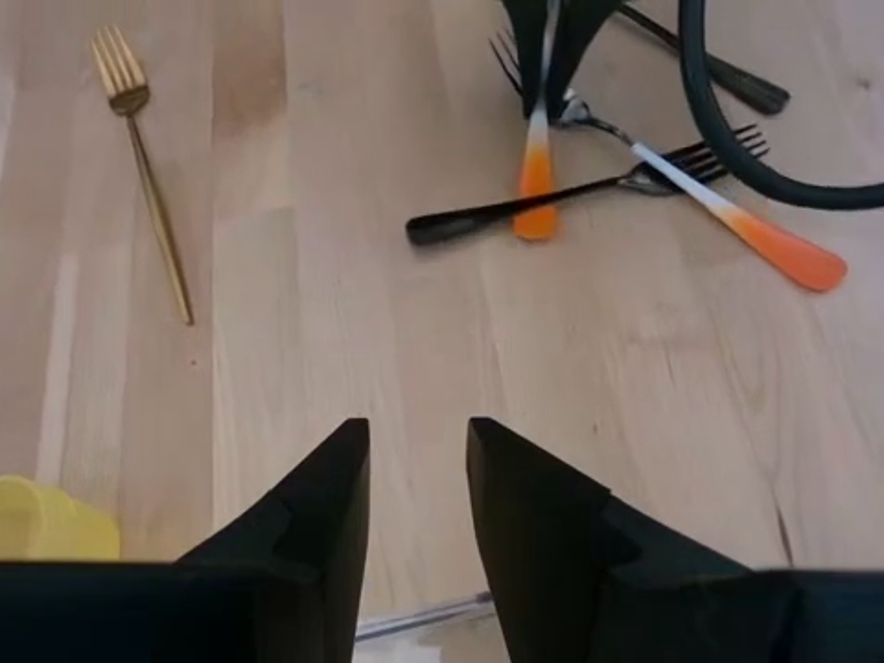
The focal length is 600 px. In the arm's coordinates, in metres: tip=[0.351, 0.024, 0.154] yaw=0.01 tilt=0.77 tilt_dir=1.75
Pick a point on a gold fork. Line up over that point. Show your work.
Gold fork: pixel (124, 80)
Where the gripper would land: (448, 530)
Gap right in the picture ≈ -0.191 m
Gap up in the picture ≈ 0.280 m
Picture right, in the arm's axes = (cos(yaw), sin(yaw)) = (cos(0.01), sin(0.01)) = (1.000, 0.010)
Picture up, in the arm's axes = (-sin(yaw), cos(yaw)) = (-0.010, 1.000)
Move = gap right × picture right + gap up × picture up = -0.191 × (1.000, 0.010) + 0.280 × (-0.010, 1.000) = (-0.194, 0.278) m
New position = tip + move = (0.351, 0.024) + (-0.194, 0.278) = (0.157, 0.302) m
Distance to move = √((-0.194)² + 0.278²) = 0.339 m
Already lined up (within 0.02 m)? 0.339 ≥ 0.02, so no
